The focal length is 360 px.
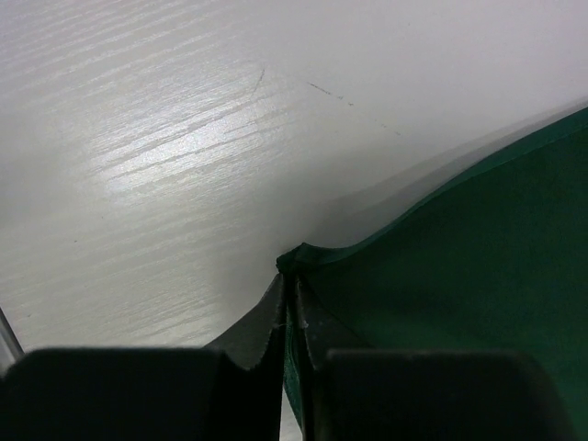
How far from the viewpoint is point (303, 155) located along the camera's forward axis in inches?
5.69

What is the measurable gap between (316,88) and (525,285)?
0.12m

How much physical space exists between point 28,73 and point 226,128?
75mm

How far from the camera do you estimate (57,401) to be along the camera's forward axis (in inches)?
1.32

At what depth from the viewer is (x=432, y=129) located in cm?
14.7

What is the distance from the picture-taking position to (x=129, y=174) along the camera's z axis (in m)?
0.14

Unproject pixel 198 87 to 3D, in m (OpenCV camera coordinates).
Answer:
(-0.036, -0.051, 0.137)

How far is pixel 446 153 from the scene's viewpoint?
5.88 inches

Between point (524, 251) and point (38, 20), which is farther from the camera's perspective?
point (524, 251)

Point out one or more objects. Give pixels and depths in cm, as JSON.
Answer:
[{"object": "napkin", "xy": [459, 275], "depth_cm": 15.3}]

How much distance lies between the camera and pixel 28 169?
13.7cm

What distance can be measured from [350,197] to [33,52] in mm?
132

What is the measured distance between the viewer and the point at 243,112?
0.14m

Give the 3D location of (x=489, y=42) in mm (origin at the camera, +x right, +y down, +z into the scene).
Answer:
(80, -72, 144)

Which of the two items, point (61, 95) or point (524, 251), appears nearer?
point (61, 95)

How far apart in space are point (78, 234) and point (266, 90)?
94 millimetres

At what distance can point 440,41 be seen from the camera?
142mm
